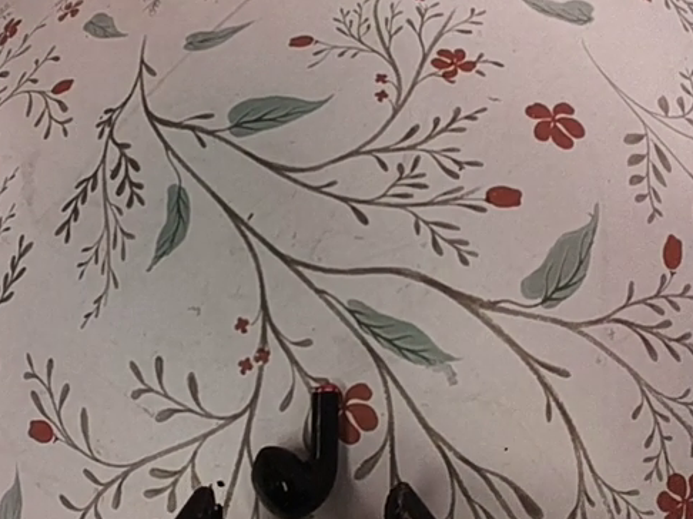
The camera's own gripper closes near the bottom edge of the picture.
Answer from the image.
How much more forward travel do the fingers need to be level with the black earbud?
Answer: 1.1 centimetres
